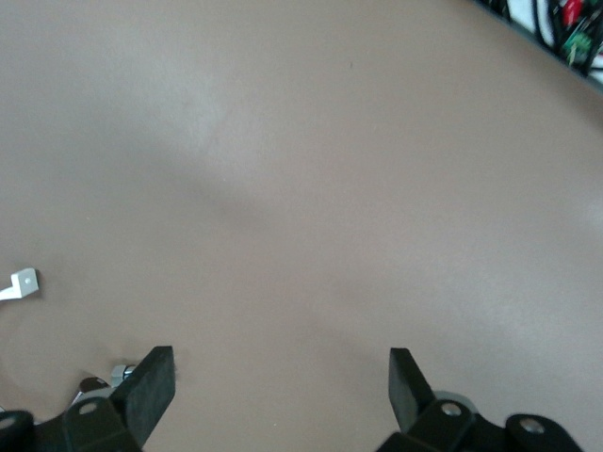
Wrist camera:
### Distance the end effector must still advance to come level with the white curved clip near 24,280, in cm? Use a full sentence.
The white curved clip near 24,280 lies ahead of the gripper tips, along the gripper axis, by 22 cm.

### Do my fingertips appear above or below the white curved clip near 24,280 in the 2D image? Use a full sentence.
The fingertips appear below the white curved clip near 24,280 in the 2D image.

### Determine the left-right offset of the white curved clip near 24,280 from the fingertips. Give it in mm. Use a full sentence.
The left-right offset of the white curved clip near 24,280 with respect to the end effector is 285 mm to the left.

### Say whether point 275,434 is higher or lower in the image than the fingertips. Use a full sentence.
In the image, point 275,434 appears lower than the fingertips.

